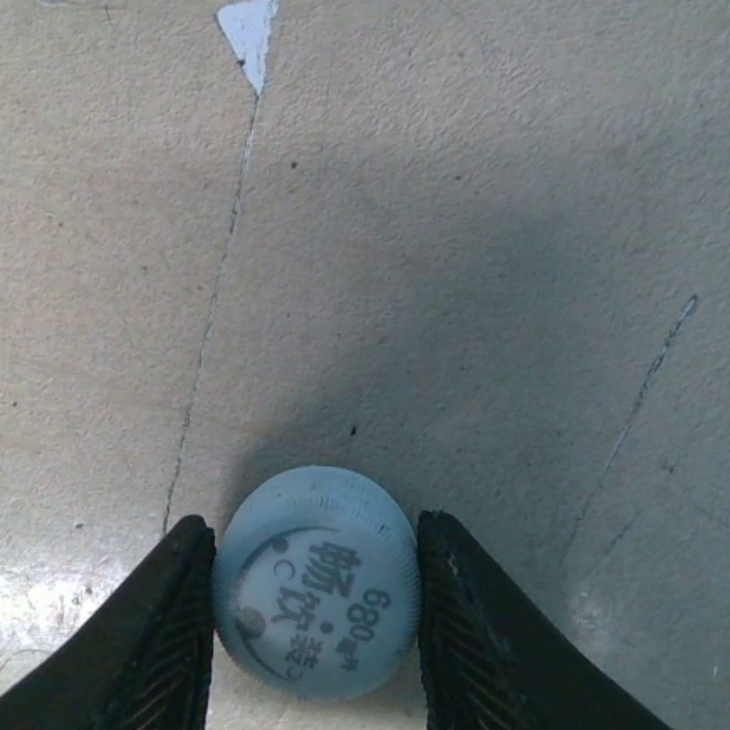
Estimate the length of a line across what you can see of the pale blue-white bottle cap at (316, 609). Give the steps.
Real size ≈ 3.1 cm
Endpoints: (316, 467), (316, 698)
Size in pixels = 698 - 467 = 231 px
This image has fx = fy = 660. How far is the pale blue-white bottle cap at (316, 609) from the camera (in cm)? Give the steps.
Distance from the camera = focal length · real size / size in pixels = 660 · 3.1 / 231 = 8.9 cm
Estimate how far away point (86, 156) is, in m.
0.10
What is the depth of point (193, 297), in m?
0.10
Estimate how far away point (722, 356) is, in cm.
9.2
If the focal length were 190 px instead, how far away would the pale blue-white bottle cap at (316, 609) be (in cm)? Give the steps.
Distance from the camera = focal length · real size / size in pixels = 190 · 3.1 / 231 = 2.5 cm
